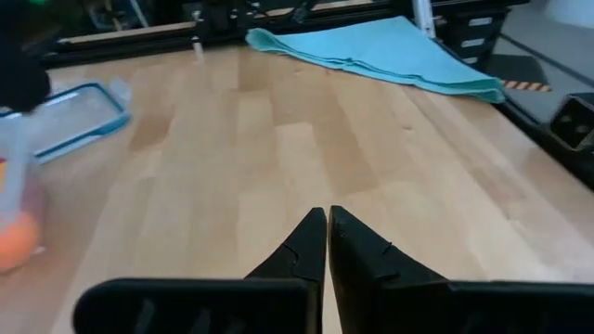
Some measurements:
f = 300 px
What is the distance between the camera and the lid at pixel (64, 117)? The depth is 42.9 cm.
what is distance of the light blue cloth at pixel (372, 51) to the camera Depth: 49.6 cm.
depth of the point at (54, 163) It's 36.2 cm away.
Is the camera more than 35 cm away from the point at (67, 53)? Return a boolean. True
